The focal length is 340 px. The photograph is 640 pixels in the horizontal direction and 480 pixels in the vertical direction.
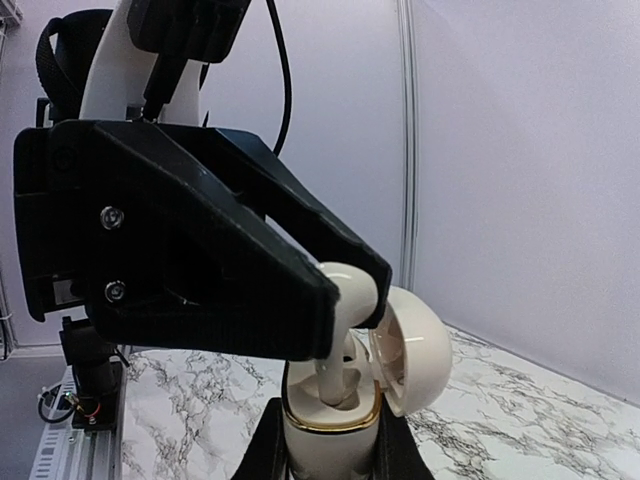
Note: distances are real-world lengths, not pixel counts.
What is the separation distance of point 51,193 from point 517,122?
768 mm

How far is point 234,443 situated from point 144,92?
16.81 inches

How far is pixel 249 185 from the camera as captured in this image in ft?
0.337

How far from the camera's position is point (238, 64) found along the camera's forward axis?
691 millimetres

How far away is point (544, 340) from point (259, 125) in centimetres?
76.1

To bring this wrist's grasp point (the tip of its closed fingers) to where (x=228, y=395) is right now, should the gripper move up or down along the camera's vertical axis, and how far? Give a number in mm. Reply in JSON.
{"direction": "down", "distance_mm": 198}

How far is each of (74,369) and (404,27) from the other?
3.751ft

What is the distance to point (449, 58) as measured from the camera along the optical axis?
75.7 cm

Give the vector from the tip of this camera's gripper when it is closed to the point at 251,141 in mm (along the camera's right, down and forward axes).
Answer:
(-22, -85, 22)

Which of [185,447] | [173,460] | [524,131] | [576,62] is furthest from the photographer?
[524,131]

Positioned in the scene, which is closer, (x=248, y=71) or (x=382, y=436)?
(x=382, y=436)

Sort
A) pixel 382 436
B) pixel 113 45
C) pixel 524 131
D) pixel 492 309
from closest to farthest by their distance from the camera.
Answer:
pixel 382 436
pixel 113 45
pixel 524 131
pixel 492 309

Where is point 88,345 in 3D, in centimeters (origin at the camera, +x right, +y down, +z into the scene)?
(-31.8, 15.3, 40.3)

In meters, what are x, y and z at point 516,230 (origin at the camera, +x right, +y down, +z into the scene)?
(0.429, -0.015, 0.633)

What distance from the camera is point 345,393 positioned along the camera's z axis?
0.072 meters

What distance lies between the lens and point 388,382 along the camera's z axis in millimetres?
78

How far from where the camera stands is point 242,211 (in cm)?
6.8

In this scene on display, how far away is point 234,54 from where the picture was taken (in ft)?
2.242

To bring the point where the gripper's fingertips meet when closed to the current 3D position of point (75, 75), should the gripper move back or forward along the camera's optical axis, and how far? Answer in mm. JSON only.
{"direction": "forward", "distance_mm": 38}

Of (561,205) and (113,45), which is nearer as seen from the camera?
(113,45)

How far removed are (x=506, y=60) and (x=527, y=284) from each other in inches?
19.14

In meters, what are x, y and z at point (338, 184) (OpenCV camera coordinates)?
(0.067, -0.132, 0.847)

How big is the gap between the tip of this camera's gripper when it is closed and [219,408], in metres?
0.443

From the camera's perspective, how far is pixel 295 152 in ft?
2.579

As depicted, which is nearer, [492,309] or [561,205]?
[561,205]

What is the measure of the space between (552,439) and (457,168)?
0.632 metres

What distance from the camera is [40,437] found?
1.043 ft
